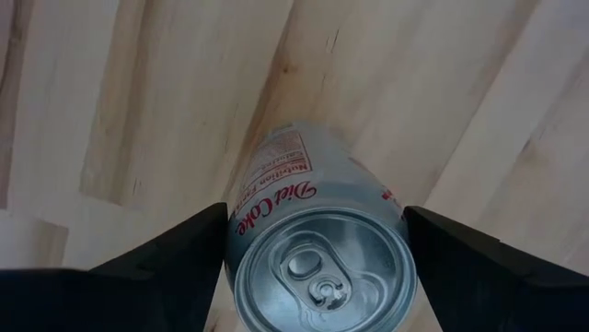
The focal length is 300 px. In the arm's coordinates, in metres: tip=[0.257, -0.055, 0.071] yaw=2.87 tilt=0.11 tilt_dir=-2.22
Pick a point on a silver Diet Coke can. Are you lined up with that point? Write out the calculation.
Silver Diet Coke can: pixel (322, 276)
Spot straight below the gripper: (323, 220)
Gap right in the picture: about -0.003 m
Gap up in the picture: about -0.009 m
Picture right, in the arm's axes = (cos(yaw), sin(yaw)) = (cos(2.87), sin(2.87)) = (-0.963, 0.268)
Picture up, in the arm's axes = (-sin(yaw), cos(yaw)) = (-0.268, -0.963)
Move = gap right * picture right + gap up * picture up = -0.003 * (-0.963, 0.268) + (-0.009) * (-0.268, -0.963) = (0.005, 0.008) m
Goal = tip + move = (0.257, -0.055) + (0.005, 0.008) = (0.262, -0.047) m
Distance to move = sqrt(0.005^2 + 0.008^2) = 0.009 m
Lined up (within 0.02 m)? 0.009 < 0.02, so yes
